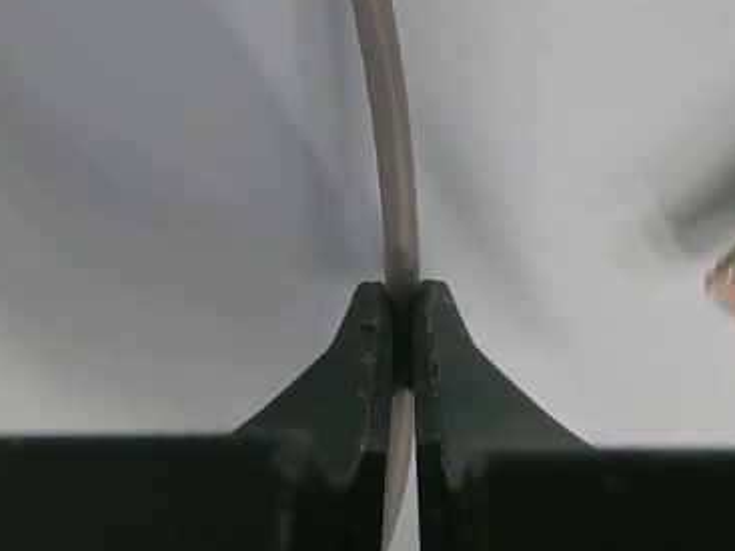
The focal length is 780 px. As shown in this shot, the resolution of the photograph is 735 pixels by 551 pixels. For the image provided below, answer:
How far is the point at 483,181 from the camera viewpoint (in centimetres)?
13.8

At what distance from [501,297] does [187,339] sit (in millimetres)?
64

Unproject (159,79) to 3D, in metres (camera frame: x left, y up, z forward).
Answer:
(0.035, 0.033, 0.131)

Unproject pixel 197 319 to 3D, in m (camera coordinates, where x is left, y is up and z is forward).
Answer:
(0.034, -0.008, 0.160)

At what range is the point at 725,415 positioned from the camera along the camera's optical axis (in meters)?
0.17

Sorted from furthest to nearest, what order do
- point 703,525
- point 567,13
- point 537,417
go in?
point 567,13
point 537,417
point 703,525

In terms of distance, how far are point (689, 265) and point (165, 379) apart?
10.9 cm

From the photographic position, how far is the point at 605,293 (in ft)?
0.49

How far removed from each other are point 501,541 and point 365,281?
0.12 m

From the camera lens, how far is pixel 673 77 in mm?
124

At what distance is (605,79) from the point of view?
125mm

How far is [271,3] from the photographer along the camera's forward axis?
0.12 metres

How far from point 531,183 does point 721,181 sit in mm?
34

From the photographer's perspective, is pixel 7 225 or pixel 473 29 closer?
pixel 473 29

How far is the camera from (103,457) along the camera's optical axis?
0.120ft

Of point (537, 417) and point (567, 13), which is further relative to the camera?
point (567, 13)

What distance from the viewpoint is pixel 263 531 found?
3.5 cm

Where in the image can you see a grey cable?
(379,85)
